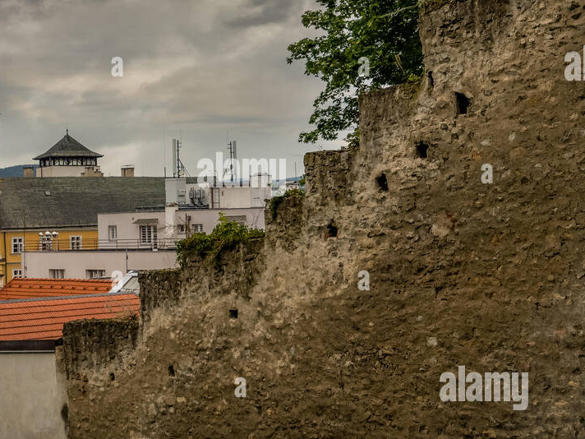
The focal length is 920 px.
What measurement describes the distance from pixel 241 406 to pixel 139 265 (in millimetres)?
33287

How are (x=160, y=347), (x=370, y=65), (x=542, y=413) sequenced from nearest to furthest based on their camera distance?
(x=542, y=413) < (x=160, y=347) < (x=370, y=65)

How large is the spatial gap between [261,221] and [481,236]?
38255 mm

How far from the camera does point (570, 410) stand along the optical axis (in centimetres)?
917

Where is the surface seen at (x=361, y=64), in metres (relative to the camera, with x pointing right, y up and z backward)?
(1.48, 3.31, -19.67)

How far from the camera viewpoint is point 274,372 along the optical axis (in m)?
11.3

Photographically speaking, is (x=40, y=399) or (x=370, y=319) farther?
(x=40, y=399)

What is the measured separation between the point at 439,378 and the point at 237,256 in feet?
10.1

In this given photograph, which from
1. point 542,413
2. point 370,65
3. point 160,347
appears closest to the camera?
point 542,413

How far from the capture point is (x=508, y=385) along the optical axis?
9548 mm

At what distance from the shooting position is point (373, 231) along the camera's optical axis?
1050 centimetres

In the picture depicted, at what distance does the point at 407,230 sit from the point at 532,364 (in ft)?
6.42

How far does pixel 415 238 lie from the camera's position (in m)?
10.2

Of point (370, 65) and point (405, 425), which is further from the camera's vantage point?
point (370, 65)

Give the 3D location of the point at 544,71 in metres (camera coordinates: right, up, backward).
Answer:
(2.54, 1.49, -9.43)

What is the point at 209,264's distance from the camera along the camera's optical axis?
11869 millimetres

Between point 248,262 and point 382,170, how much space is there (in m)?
2.18

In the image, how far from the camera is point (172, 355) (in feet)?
40.1

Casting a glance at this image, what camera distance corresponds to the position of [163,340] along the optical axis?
12340 mm

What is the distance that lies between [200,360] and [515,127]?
16.7 ft

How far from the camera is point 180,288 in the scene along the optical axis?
39.8 feet

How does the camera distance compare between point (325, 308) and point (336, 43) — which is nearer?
point (325, 308)

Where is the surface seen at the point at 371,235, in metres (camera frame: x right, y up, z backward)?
(0.90, -0.18, -10.51)
